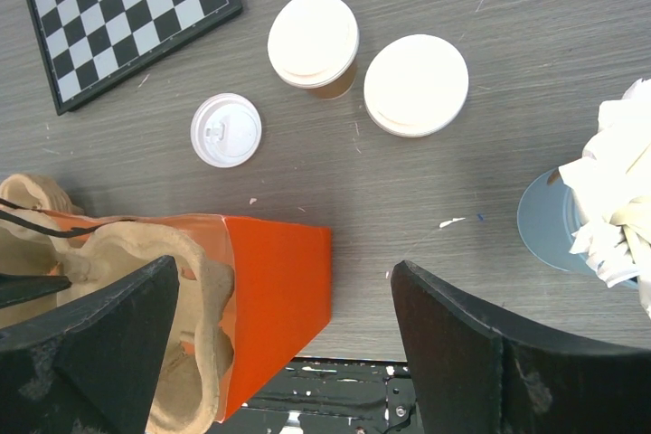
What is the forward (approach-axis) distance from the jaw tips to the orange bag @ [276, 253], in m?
Approx. 0.084 m.
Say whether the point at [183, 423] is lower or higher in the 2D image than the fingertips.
Lower.
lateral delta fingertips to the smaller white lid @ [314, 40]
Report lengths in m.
Right by 0.025 m.
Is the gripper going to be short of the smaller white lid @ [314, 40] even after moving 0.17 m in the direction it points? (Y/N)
Y.
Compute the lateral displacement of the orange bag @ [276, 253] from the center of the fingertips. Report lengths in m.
Left by 0.008 m.
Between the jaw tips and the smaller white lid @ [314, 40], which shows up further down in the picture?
The jaw tips.
